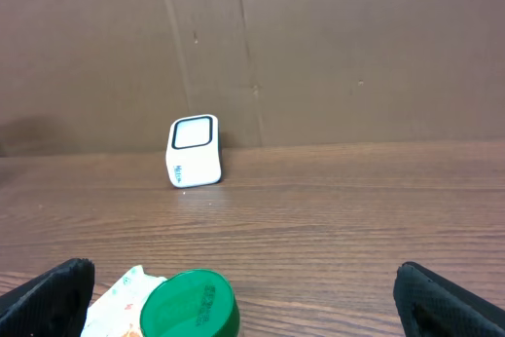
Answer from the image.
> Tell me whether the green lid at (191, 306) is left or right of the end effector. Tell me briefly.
Relative to the gripper, the green lid at (191, 306) is on the left.
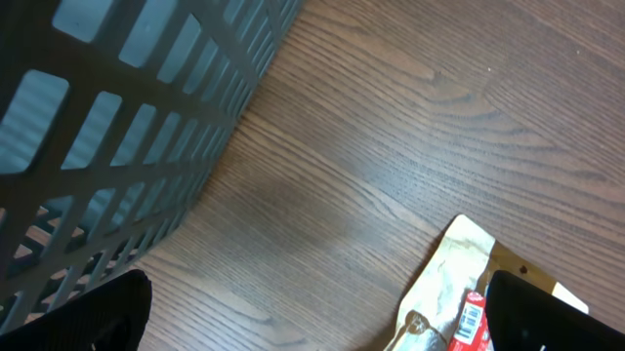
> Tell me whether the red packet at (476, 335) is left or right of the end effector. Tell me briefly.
Relative to the gripper, the red packet at (476, 335) is on the right.
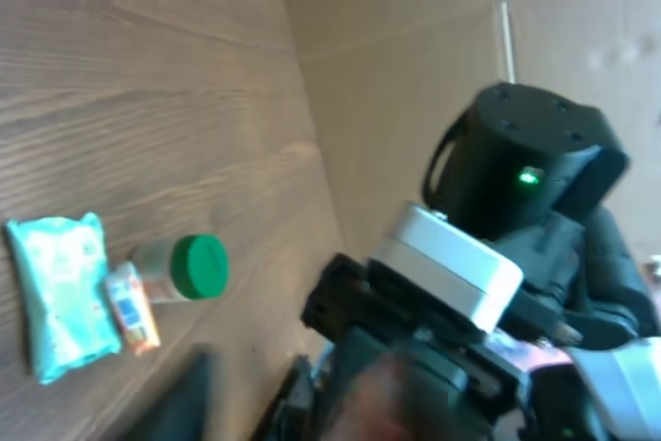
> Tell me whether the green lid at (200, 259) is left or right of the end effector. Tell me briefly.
Relative to the gripper, the green lid at (200, 259) is on the left.
